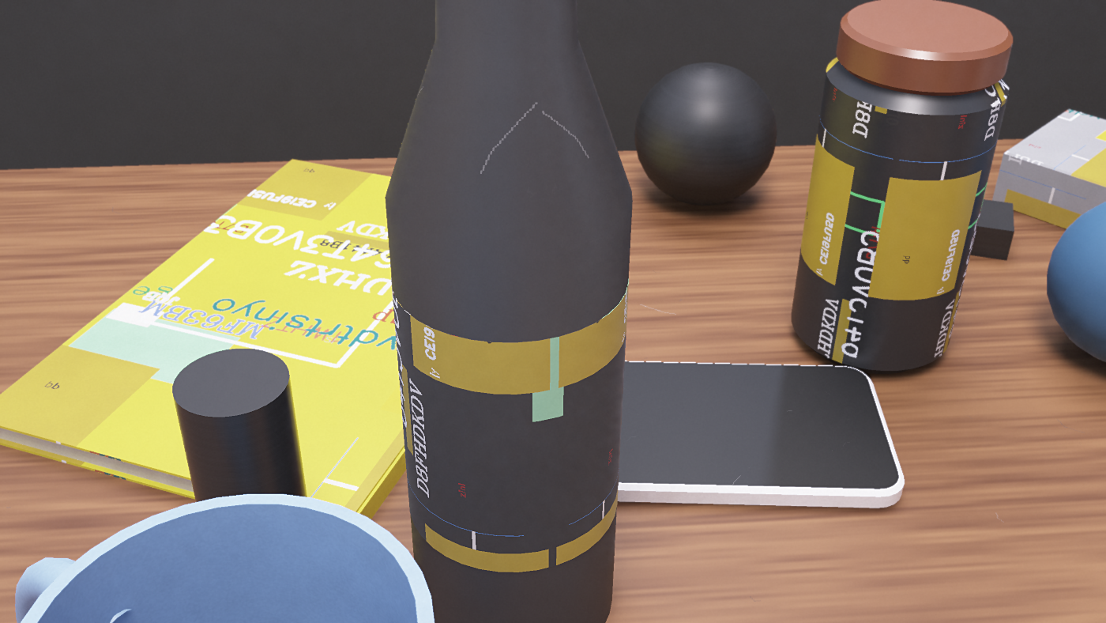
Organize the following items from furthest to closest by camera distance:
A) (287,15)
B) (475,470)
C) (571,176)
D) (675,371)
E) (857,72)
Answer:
(287,15) > (675,371) > (857,72) > (475,470) > (571,176)

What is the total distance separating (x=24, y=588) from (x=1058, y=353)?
0.387 metres

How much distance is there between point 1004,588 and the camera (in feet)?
1.193

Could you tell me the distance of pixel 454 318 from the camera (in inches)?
10.68

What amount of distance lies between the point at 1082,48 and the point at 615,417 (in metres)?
0.780

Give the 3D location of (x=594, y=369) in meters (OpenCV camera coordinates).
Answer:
(0.010, 0.014, 0.287)

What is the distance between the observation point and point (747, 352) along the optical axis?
0.468 metres

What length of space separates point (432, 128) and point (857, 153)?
0.656 ft

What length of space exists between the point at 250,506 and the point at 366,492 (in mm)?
145

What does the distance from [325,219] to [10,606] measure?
0.762 ft

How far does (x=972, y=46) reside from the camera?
38.8 cm

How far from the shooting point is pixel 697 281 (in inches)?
20.18

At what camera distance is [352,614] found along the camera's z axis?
0.252 meters

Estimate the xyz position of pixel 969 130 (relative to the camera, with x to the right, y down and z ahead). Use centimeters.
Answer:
(14.1, -6.1, 39.5)

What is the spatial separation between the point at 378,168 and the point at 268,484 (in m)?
0.304

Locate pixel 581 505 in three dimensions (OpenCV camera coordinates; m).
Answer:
(0.007, 0.051, 0.309)

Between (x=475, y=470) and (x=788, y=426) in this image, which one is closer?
(x=475, y=470)

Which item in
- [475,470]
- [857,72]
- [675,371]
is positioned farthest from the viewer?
[675,371]

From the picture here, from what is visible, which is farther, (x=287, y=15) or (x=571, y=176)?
(x=287, y=15)

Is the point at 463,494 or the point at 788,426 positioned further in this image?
the point at 788,426

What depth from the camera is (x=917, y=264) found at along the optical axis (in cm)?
42.2

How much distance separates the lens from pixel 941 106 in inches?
15.37

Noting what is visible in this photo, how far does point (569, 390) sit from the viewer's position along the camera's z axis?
285mm
